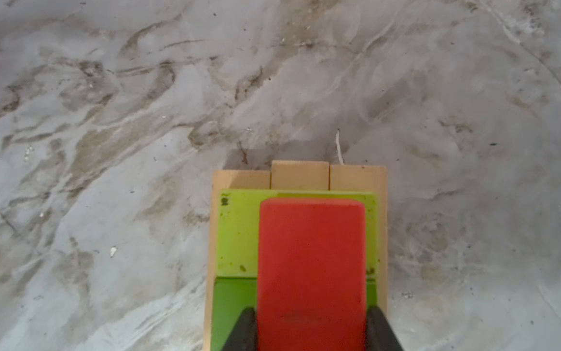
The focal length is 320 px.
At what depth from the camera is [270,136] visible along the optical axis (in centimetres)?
15.4

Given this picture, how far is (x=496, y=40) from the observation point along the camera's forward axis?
14.6 centimetres

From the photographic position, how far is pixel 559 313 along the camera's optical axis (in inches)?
5.64

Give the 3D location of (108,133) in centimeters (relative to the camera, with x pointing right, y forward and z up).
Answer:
(-8.0, 16.0, 2.0)

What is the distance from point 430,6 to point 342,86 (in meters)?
0.059

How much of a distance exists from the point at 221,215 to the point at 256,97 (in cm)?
5.8

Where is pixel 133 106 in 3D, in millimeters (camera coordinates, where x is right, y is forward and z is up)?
(-69, 160, 31)

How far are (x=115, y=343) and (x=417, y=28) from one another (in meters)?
0.194

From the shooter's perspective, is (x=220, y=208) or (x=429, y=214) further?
(x=429, y=214)

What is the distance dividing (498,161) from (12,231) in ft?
0.741

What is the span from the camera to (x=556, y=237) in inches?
5.65

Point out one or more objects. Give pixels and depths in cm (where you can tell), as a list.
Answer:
- darker green block (228, 318)
- paler green block (239, 234): 12.5 cm

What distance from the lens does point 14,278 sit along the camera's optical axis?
0.162 m

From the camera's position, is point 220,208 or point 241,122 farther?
point 241,122

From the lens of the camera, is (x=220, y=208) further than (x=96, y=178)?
No

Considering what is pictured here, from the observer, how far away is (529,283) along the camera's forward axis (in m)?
0.144

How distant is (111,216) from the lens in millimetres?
160

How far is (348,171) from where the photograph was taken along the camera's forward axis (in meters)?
0.137
